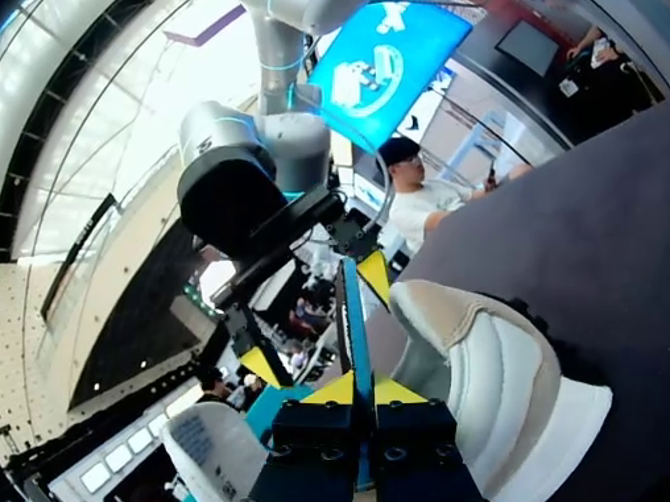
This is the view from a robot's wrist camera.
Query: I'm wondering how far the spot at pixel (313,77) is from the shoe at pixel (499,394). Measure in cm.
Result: 185.0 cm
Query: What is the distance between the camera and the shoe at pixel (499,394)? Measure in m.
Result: 0.073 m
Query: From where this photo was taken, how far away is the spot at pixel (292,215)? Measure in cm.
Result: 20.7 cm
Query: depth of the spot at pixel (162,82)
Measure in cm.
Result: 345.4 cm
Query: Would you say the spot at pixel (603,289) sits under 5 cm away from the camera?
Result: no
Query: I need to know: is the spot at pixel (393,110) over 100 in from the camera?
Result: no
